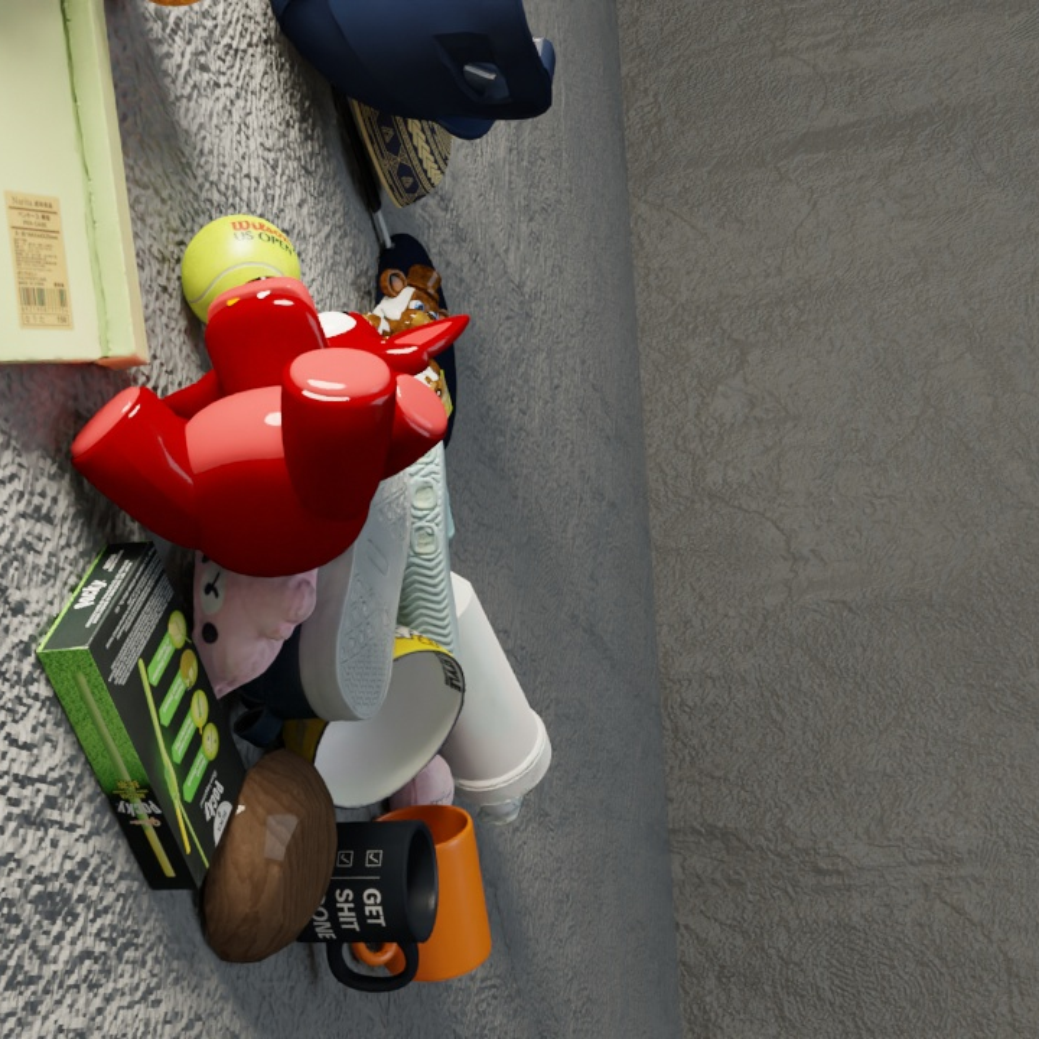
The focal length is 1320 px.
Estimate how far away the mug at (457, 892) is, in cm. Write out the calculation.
Edges: (420, 804), (420, 982)
Actual span ≈ 12.2 cm
Span in pixels = 982 - 804 = 178 px
Depth = focal length × actual span / span in pixels = 1320 × 12.2 / 178 = 90.5 cm
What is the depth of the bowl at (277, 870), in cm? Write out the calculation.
Edges: (310, 763), (231, 963)
Actual span ≈ 11.6 cm
Span in pixels = √((310 - 231)² + (963 - 763)²) = 215 px
Depth = focal length × actual span / span in pixels = 1320 × 11.6 / 215 = 71.2 cm
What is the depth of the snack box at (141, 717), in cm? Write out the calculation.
Edges: (84, 576), (216, 851)
Actual span ≈ 14.4 cm
Span in pixels = √((216 - 84)² + (851 - 576)²) = 305 px
Depth = focal length × actual span / span in pixels = 1320 × 14.4 / 305 = 62.3 cm
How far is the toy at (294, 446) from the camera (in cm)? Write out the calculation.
Edges: (463, 315), (241, 574)
Actual span ≈ 16.8 cm
Span in pixels = √((463 - 241)² + (574 - 315)²) = 341 px
Depth = focal length × actual span / span in pixels = 1320 × 16.8 / 341 = 65.0 cm
